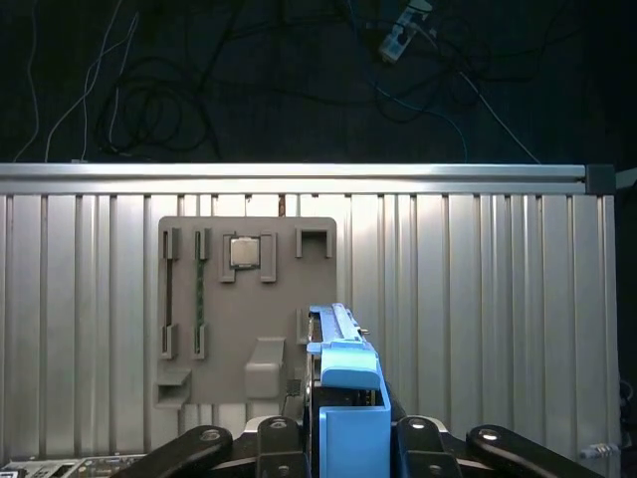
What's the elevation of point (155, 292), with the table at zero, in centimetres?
Its height is 0.0 cm.
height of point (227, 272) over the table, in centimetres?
Its height is 1.6 cm.
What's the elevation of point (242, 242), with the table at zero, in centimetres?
Its height is 1.7 cm.
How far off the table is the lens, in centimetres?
It's 47.2 cm up.
